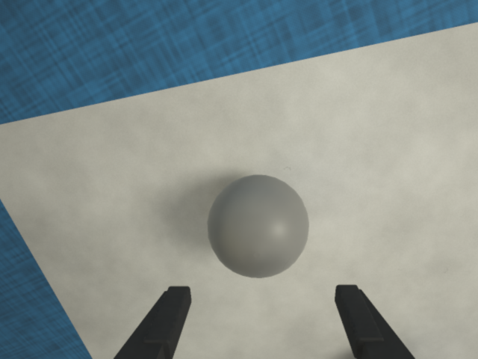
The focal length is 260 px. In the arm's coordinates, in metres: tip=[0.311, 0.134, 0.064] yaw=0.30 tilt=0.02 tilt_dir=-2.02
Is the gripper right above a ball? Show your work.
Ball: pixel (258, 226)
Where the gripper would land: (263, 253)
Gap right in the picture ≈ -0.003 m
Gap up in the picture ≈ 0.014 m
Picture right, in the arm's axes = (cos(yaw), sin(yaw)) = (cos(0.30), sin(0.30)) = (0.955, 0.296)
Picture up, in the arm's axes = (-sin(yaw), cos(yaw)) = (-0.296, 0.955)
Move = gap right × picture right + gap up × picture up = -0.003 × (0.955, 0.296) + 0.014 × (-0.296, 0.955) = (-0.007, 0.012) m
Target = tip + move = (0.311, 0.134) + (-0.007, 0.012) = (0.304, 0.146) m
Distance to move = √((-0.007)² + 0.012²) = 0.014 m
Lined up (within 0.02 m)? 0.014 < 0.02, so yes
